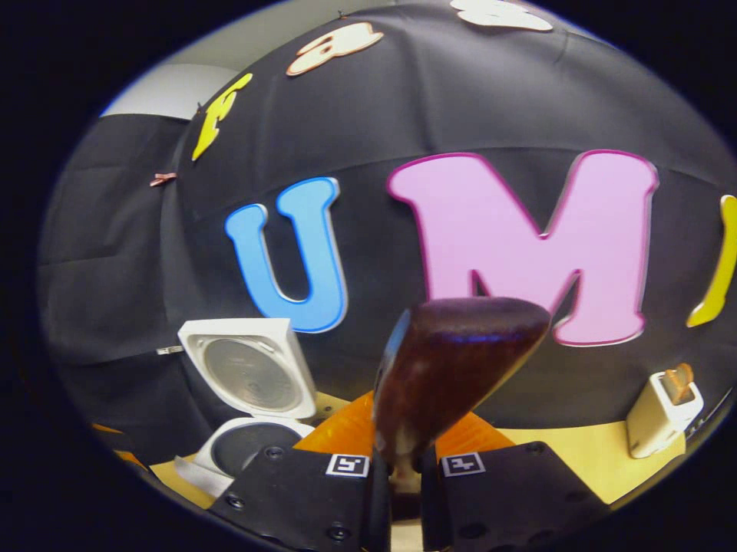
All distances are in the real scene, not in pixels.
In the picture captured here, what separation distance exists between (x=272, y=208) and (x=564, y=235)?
46.6cm

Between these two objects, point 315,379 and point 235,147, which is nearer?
point 235,147

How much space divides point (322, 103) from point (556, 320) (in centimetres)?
53.2

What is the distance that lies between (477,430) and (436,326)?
7.5 cm

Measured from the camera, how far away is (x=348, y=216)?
0.363 meters

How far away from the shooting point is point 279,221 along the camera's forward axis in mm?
424

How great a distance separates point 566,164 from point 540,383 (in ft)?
1.299

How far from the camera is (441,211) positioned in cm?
29.2

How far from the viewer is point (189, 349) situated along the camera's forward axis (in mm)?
353

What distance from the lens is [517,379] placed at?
0.331 m

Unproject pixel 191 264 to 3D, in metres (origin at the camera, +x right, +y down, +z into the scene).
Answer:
(-0.597, -0.050, 0.671)

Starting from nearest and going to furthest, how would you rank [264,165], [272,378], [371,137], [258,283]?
[371,137] < [272,378] < [264,165] < [258,283]

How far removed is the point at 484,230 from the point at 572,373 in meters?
0.320

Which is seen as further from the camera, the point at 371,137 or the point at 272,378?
the point at 272,378

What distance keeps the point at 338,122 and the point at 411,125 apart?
4.88 inches

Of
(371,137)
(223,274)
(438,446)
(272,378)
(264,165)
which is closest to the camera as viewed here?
(438,446)

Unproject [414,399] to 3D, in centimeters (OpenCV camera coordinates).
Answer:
(1.1, 3.5, 5.3)

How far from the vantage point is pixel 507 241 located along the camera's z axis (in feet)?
0.864

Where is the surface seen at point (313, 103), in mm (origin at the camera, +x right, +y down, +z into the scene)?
(-108, -343, 325)

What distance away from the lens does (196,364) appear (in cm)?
36.3

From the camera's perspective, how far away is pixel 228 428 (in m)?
0.354

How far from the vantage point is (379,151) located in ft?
1.017
